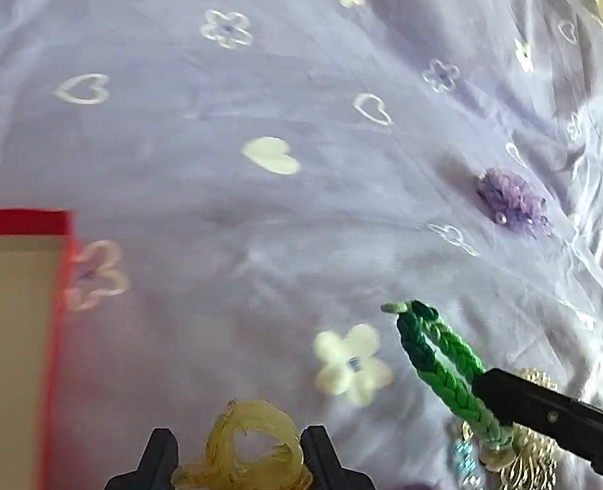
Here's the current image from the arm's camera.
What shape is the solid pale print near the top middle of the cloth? A heart
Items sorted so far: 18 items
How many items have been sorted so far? 18 items have been sorted so far.
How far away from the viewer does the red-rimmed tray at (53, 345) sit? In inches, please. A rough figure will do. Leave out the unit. 6
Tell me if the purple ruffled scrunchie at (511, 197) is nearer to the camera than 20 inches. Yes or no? Yes.
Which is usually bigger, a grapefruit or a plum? A grapefruit
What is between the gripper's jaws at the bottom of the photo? A yellowish, ring-shaped item is between the jaws.
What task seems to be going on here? Picking up small accessories
